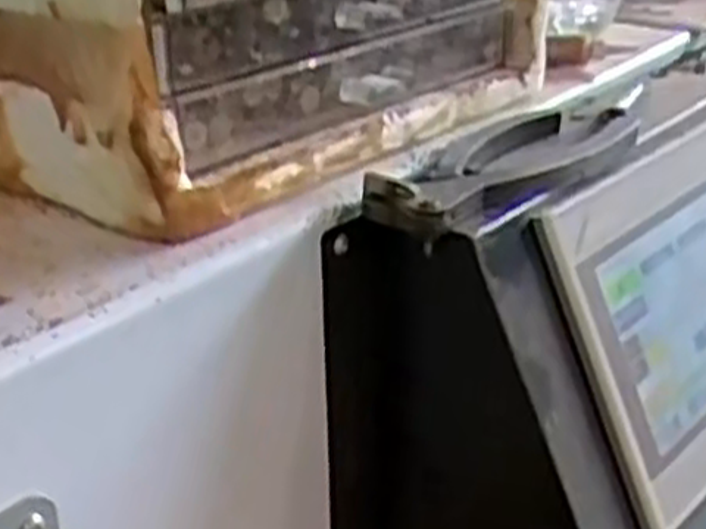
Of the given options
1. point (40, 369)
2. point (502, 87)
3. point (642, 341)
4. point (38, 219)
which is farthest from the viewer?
point (502, 87)

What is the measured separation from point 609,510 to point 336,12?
236 mm

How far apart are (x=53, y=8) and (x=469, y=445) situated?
0.258m

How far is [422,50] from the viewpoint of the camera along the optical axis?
53.6 centimetres

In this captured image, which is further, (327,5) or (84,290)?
(327,5)

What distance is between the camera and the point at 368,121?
49.8cm

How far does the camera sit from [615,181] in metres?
0.523

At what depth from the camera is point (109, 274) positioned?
393mm

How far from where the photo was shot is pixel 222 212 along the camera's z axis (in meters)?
0.428

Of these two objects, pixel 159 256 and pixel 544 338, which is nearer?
pixel 159 256

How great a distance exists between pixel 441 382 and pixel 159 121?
173mm

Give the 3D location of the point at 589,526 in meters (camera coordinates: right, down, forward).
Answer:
(0.095, 0.106, 0.469)

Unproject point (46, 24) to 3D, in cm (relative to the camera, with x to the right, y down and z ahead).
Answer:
(-11.6, -9.1, 41.9)

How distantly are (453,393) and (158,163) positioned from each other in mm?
170

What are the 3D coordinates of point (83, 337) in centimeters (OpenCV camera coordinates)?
(-8.8, 2.4, 36.2)

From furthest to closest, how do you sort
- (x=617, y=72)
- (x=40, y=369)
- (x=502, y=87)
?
1. (x=617, y=72)
2. (x=502, y=87)
3. (x=40, y=369)

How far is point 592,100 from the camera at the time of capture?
630mm

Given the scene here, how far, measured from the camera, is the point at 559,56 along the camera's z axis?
62.8cm

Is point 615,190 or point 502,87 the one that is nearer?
point 615,190

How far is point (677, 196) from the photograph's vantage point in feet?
1.842

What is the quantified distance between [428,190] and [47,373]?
0.171 metres

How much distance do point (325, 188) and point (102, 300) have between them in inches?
4.89

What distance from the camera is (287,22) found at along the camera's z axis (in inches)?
18.55
